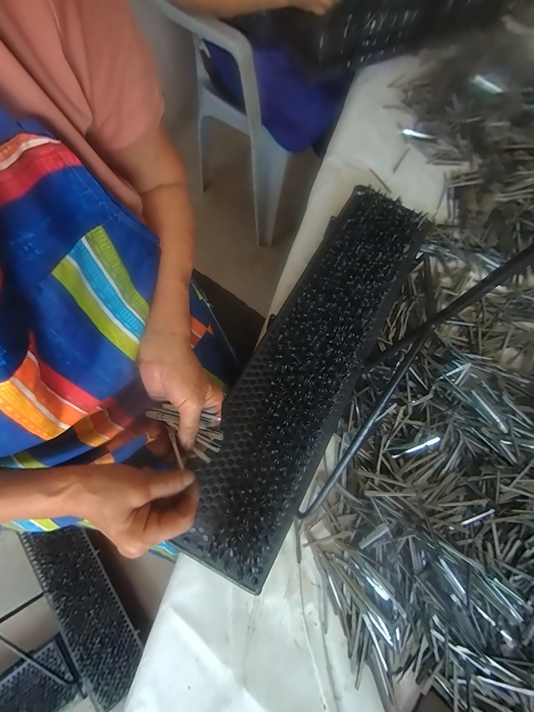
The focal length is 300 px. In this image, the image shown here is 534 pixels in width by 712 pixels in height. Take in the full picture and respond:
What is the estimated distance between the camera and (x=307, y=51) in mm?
716

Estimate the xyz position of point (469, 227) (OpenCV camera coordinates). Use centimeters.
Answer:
(40.0, -25.4, 59.2)

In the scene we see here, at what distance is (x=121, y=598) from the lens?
30.08 inches

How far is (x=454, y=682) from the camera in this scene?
0.366m

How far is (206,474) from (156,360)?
150mm

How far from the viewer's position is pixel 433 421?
1.411 ft

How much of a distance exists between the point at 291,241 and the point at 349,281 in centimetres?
74.9

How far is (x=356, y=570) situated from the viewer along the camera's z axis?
0.391 m

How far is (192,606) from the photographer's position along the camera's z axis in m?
0.371

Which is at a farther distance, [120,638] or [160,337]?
[120,638]

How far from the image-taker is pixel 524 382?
485 mm

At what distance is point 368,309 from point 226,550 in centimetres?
35.3

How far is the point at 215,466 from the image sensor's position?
36.4 centimetres

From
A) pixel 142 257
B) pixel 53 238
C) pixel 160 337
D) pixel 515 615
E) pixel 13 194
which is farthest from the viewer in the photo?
pixel 515 615

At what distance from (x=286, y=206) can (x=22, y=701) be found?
150.8 centimetres

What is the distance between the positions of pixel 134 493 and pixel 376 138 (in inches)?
31.63

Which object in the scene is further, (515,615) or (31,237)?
(515,615)

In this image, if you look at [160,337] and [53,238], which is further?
[160,337]

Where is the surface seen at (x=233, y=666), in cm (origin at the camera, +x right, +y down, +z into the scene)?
(-3.9, 36.6, 35.4)

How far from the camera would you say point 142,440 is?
0.405m

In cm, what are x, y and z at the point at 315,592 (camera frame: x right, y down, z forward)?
(6.3, 30.6, 38.9)

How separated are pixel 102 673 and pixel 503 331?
44.48 inches

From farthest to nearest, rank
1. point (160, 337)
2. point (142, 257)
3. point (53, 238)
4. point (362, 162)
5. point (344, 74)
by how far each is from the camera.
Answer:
point (344, 74) > point (362, 162) > point (160, 337) > point (142, 257) > point (53, 238)
